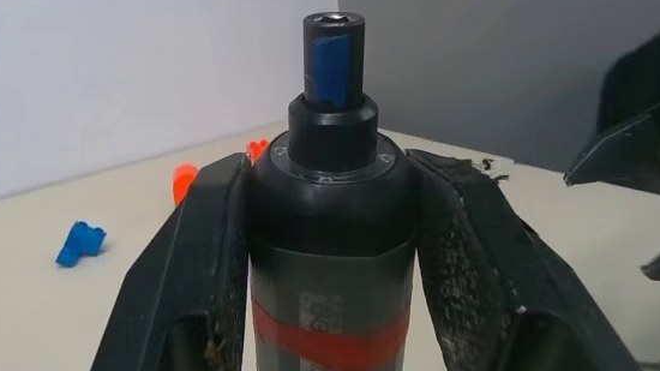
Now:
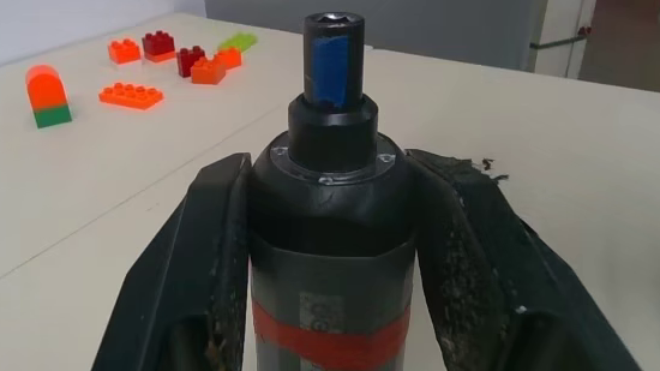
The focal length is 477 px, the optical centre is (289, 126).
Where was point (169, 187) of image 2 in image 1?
hidden
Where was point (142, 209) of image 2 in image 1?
hidden
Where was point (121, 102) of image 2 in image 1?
hidden
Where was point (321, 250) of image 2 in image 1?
on the gripper
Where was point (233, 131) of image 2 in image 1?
hidden
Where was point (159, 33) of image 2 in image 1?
hidden
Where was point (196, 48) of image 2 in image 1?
hidden
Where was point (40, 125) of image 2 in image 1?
hidden
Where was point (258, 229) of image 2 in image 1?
on the gripper
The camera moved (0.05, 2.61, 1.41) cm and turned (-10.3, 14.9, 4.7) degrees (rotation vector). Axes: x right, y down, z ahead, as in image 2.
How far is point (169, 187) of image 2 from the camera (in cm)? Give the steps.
Same point in image 1: hidden, so can't triangulate
Depth by eye ≈ 34.7 cm
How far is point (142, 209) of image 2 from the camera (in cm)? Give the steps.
Same point in image 1: hidden, so can't triangulate
Depth by eye ≈ 32.4 cm
